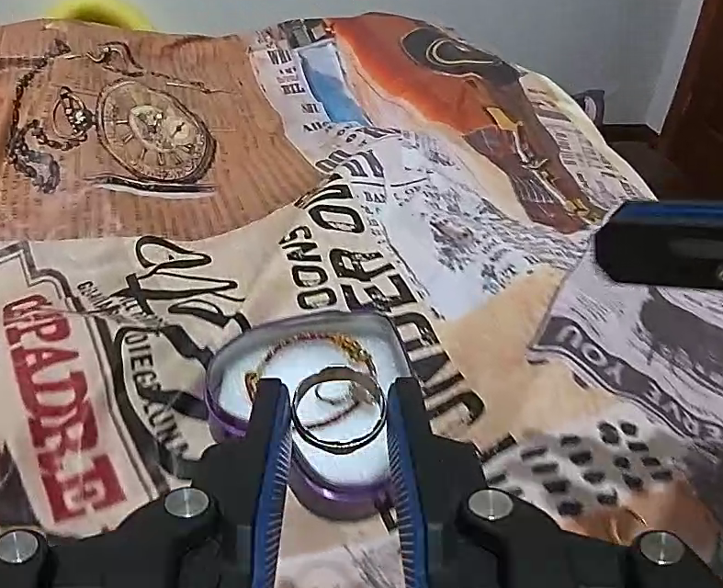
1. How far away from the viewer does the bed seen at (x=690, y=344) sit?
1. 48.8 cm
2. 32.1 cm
2. 32.1 cm
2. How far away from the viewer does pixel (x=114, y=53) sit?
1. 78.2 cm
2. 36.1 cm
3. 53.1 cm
3. 53.1 cm
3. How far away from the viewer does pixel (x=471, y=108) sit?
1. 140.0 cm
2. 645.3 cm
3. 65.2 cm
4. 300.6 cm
3. 65.2 cm
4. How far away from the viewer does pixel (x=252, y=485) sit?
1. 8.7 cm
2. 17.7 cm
1. 8.7 cm
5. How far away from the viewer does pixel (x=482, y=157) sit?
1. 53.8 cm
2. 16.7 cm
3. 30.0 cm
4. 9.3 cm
1. 53.8 cm
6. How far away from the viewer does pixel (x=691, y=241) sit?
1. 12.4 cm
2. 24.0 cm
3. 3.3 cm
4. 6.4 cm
1. 12.4 cm
